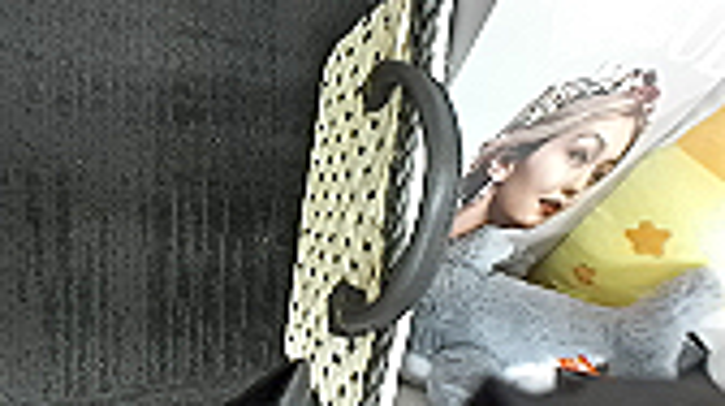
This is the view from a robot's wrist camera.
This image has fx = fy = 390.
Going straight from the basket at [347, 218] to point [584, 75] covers 15.9 centimeters.
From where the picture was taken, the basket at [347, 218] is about 25.1 centimeters away.
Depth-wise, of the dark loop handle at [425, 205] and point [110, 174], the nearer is the dark loop handle at [425, 205].
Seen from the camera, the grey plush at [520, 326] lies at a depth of 24.6 centimeters.
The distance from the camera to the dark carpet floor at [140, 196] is 29.3 centimeters.
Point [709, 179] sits 24.6 centimeters from the camera.
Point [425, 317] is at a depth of 25.8 centimeters.
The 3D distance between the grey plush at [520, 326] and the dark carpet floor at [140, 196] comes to 28.6 centimeters.
